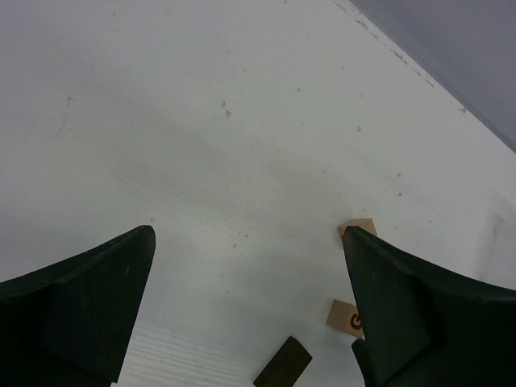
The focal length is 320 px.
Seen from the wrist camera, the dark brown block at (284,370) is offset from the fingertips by 0.029 m right.
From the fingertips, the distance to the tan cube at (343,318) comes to 0.241 m.
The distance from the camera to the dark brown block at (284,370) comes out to 0.313 m.
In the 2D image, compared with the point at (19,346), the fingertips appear higher.
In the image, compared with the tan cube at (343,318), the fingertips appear higher.
